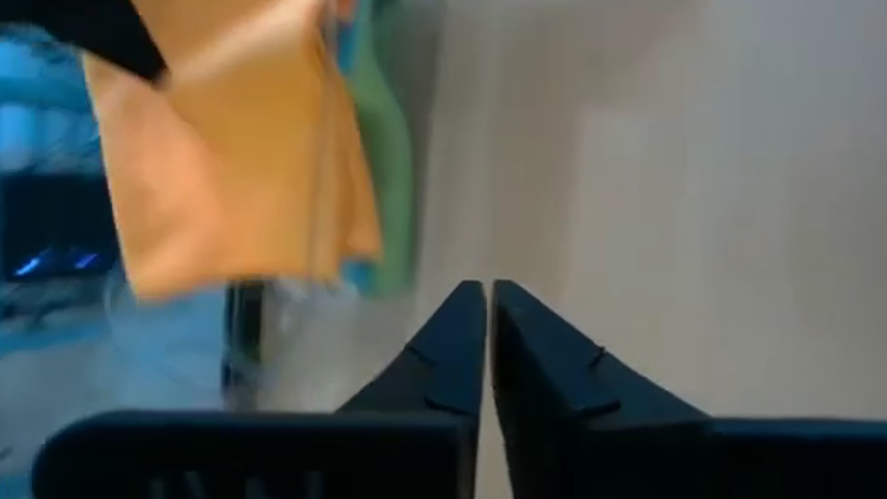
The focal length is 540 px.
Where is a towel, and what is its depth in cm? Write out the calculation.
Location: (238, 174)
Edges: (101, 137), (346, 87)
Size in the image = √((346 - 101)² + (137 - 87)²) = 250 px
Real size ≈ 13.8 cm
Depth = focal length × real size / size in the image = 540 × 13.8 / 250 = 29.8 cm
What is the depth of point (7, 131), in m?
2.477
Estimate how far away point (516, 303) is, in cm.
9.1
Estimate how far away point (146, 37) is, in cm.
23.7
